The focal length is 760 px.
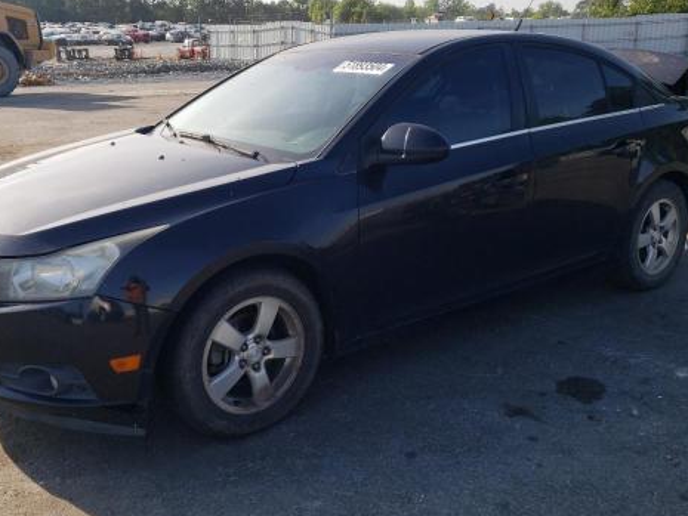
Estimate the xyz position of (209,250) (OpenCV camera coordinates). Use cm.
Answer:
(-53, -3, 299)

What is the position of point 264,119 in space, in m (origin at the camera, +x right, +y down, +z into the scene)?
(-0.42, -0.73, 3.97)

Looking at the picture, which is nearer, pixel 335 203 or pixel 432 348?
pixel 335 203

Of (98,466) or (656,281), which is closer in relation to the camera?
(98,466)

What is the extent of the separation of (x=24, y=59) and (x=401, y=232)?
19364mm

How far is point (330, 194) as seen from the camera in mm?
3369

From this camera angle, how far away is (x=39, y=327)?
2823mm

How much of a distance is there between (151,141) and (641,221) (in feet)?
10.1

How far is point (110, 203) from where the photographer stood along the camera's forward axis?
10.2 feet

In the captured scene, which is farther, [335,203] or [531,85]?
[531,85]

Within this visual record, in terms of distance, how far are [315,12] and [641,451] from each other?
79.3 m

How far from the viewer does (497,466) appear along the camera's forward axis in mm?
3123

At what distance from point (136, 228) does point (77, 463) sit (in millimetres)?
1029

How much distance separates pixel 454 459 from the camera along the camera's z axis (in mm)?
3172

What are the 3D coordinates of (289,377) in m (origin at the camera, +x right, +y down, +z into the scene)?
(-0.25, 0.54, 3.41)

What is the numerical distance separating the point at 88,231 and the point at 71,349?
0.45 metres

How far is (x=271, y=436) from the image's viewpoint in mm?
3341

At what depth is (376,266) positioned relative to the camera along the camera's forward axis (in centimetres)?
355

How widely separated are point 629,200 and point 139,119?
11738 mm

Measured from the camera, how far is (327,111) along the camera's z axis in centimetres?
374

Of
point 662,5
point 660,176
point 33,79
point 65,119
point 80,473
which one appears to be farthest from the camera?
point 662,5

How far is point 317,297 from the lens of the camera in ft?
11.4

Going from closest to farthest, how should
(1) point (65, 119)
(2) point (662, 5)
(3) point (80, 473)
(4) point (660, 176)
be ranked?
(3) point (80, 473) < (4) point (660, 176) < (1) point (65, 119) < (2) point (662, 5)
